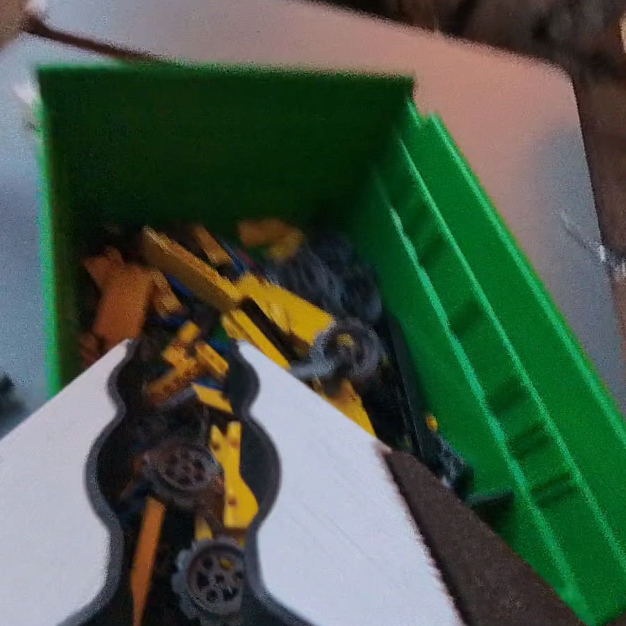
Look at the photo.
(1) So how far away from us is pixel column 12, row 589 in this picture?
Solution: about 60 millimeters
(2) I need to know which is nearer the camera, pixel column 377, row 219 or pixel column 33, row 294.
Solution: pixel column 33, row 294
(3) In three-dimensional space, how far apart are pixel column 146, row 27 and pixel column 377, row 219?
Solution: about 303 millimeters
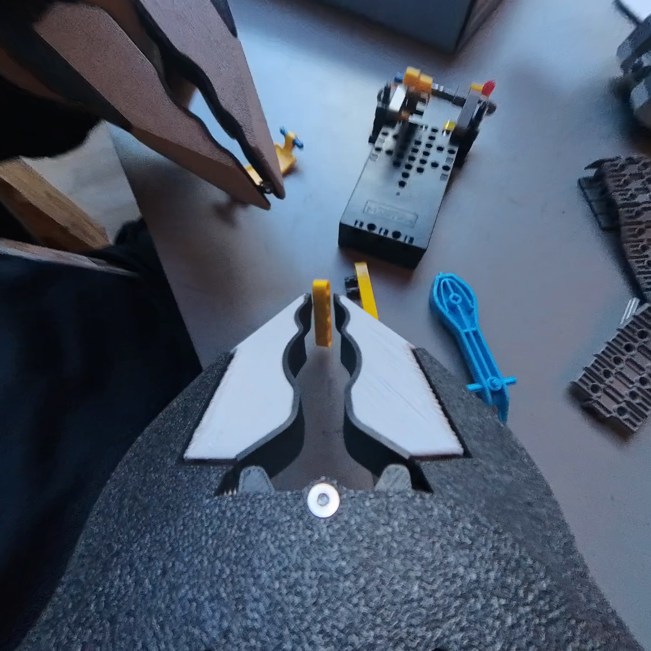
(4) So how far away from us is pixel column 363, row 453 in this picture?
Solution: about 72 millimeters
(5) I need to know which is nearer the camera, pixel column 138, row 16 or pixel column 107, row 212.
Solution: pixel column 138, row 16
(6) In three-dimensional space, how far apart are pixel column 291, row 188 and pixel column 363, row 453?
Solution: about 201 millimeters
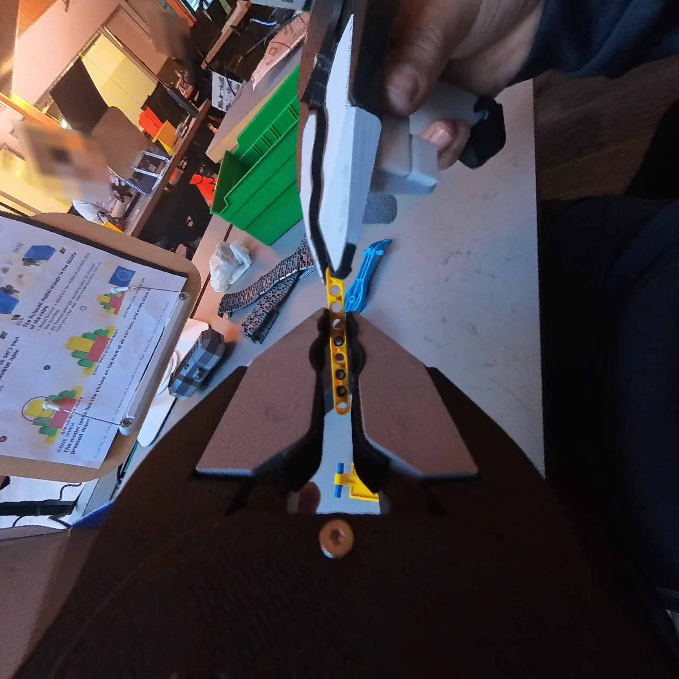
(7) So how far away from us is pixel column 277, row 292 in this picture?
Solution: about 393 millimeters
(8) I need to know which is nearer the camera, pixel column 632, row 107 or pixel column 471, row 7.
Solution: pixel column 471, row 7
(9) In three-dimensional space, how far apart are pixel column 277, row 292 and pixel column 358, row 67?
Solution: about 304 millimeters
